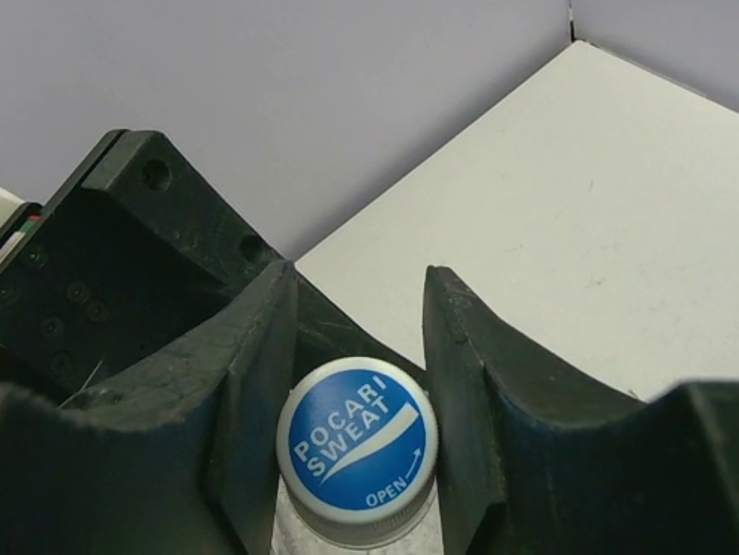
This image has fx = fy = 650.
### Would the blue label go between two walls 1.3 cm apart? Return a boolean.
False

### how far away is the blue label from the camera in this shot
Tell me briefly.
The blue label sits about 11.4 cm away.

